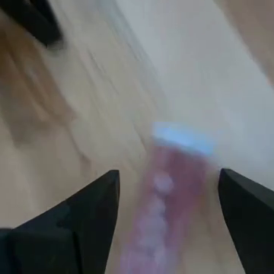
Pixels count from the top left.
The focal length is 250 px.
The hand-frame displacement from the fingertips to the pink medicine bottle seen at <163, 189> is 0.4 centimeters to the left, 0.8 centimeters down and 0.5 centimeters forward.
